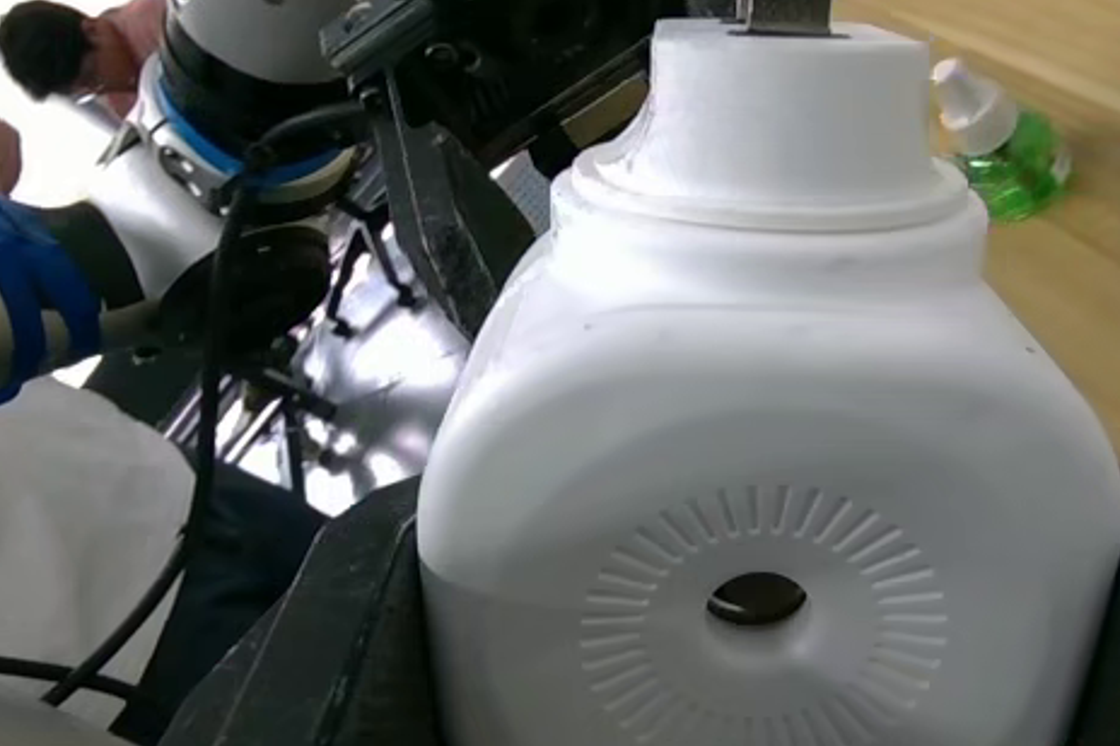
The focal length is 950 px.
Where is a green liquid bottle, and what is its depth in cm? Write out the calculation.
Location: (1015, 160)
Edge pixels: (949, 60), (1044, 206)
Span in the image = sqrt((1044 - 949)^2 + (206 - 60)^2) = 174 px
True span ≈ 7.7 cm
Depth = focal length * true span / span in the image = 950 * 7.7 / 174 = 42.0 cm
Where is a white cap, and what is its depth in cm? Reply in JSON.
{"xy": [978, 112], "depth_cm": 38.7}
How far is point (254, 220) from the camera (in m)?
0.307
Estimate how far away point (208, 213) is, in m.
0.304
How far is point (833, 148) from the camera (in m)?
0.069
